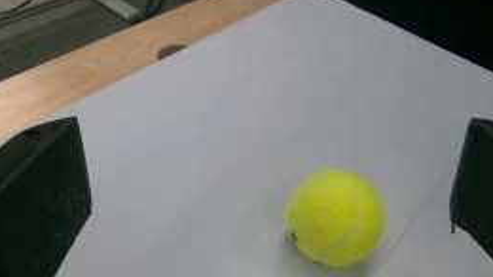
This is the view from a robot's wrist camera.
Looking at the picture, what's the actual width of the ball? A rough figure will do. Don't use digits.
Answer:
Six centimetres.
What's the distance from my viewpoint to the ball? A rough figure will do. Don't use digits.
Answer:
Twenty-six centimetres.
